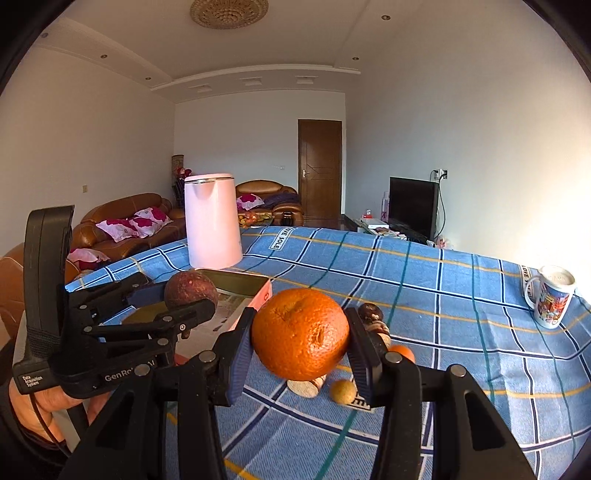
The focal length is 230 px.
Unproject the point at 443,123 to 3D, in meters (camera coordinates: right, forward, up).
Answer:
(1.157, 1.301, 1.041)

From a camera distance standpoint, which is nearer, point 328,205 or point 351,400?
point 351,400

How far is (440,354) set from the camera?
22.9 centimetres

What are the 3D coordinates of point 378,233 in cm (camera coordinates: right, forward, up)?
(73.8, 200.1, 19.4)

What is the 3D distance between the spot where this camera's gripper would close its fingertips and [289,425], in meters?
0.12

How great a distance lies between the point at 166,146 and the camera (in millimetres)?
3529

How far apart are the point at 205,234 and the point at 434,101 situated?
2028 mm

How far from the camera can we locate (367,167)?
3.15m

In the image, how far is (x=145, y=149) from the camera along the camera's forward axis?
114.38 inches

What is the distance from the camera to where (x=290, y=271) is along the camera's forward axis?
1.571ft

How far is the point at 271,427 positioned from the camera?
6.35 inches

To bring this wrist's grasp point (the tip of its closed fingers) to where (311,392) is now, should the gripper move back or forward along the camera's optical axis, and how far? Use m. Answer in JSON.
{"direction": "forward", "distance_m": 0.060}

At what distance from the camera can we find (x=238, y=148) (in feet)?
13.01

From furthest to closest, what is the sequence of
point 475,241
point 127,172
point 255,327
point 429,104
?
1. point 127,172
2. point 429,104
3. point 475,241
4. point 255,327

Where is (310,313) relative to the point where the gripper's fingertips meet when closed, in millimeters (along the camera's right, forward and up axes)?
(4, -36, 12)

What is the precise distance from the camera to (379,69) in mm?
2118

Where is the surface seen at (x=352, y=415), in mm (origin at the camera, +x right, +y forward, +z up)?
(51, 171, -153)

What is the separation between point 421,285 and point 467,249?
1.27 meters

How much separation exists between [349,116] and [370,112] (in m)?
1.14

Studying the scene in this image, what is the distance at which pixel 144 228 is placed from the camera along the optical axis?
2.16 meters

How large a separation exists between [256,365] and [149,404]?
208 mm

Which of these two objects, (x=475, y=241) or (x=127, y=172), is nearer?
(x=475, y=241)

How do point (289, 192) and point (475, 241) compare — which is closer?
point (475, 241)

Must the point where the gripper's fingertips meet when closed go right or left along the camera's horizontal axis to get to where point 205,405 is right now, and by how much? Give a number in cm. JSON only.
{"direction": "left", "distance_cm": 2.7}

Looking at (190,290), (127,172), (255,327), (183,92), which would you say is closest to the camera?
(255,327)

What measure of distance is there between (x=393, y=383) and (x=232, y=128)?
471.8 centimetres

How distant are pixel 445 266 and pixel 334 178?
4297mm
